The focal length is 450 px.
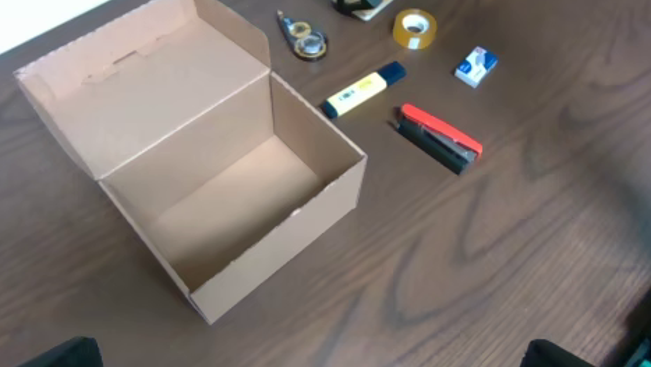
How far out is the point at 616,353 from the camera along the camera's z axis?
1.398 ft

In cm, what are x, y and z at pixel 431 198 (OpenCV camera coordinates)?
(11.4, 1.7, 49.7)

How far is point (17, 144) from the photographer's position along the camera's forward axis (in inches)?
19.91

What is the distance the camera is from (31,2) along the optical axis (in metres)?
0.562

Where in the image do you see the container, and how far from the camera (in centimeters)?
[207,180], 49.1 centimeters

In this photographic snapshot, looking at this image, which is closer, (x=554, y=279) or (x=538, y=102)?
(x=554, y=279)

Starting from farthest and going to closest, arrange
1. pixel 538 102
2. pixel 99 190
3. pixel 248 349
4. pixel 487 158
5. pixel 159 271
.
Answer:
pixel 538 102
pixel 487 158
pixel 99 190
pixel 159 271
pixel 248 349

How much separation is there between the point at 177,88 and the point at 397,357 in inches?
12.98

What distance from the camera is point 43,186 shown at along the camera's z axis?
481 millimetres

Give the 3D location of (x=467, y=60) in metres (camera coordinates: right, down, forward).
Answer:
(0.177, -0.153, 0.581)

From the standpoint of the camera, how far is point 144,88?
441 mm

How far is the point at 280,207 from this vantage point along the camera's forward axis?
0.482 m

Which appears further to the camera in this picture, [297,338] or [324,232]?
[324,232]

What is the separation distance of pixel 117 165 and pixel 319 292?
0.219m

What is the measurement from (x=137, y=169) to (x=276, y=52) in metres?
0.271

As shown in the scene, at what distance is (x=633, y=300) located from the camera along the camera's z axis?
453 millimetres

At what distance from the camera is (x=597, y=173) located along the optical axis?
1.725ft

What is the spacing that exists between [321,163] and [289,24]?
0.750 ft
